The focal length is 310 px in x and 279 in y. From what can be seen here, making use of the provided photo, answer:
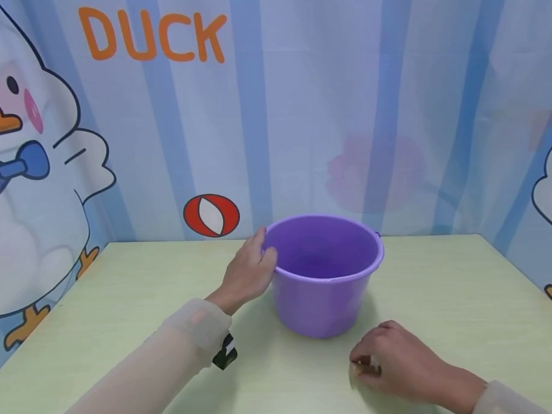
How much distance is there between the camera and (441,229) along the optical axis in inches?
32.34

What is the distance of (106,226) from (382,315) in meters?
0.700

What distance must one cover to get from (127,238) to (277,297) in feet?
1.638

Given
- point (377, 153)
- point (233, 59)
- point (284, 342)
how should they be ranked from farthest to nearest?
point (377, 153)
point (233, 59)
point (284, 342)

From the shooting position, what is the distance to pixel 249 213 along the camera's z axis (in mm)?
787

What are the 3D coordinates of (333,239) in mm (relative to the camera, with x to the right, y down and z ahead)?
(111, 68, 592)

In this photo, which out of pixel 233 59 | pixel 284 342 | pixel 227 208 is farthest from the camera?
pixel 227 208

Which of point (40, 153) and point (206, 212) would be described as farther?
point (206, 212)

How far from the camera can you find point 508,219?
72.3 cm

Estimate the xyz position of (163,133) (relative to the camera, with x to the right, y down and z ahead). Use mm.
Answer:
(-248, -179, 684)

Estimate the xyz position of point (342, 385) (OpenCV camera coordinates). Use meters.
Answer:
(0.101, 0.300, 0.466)

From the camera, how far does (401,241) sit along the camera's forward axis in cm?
81.1

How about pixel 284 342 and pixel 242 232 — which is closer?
pixel 284 342

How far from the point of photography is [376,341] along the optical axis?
41.3cm

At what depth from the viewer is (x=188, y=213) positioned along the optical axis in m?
0.790

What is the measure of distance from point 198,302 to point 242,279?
6.9 centimetres

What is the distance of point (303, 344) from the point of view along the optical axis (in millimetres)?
534

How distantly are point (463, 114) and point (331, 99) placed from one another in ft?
0.954

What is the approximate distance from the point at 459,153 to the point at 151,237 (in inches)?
31.10

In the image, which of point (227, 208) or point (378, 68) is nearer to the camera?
point (378, 68)

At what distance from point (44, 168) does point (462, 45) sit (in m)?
0.824

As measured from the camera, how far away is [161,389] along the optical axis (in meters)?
0.307

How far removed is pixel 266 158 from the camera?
0.707 metres
